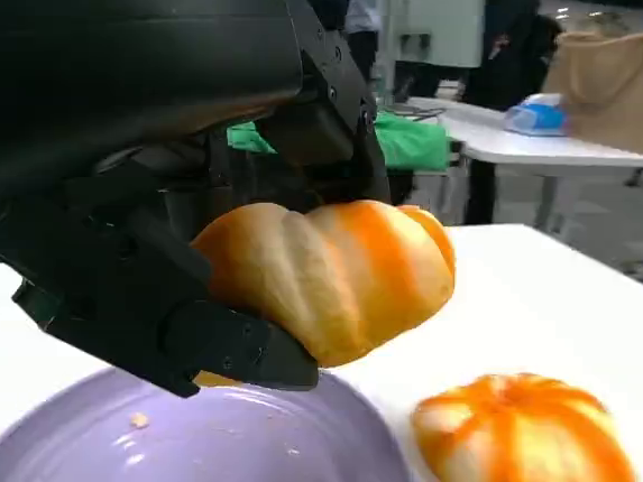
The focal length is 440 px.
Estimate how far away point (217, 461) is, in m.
0.225
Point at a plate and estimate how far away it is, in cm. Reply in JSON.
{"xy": [204, 437], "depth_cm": 23.7}
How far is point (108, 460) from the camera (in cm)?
21.8
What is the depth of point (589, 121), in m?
1.015
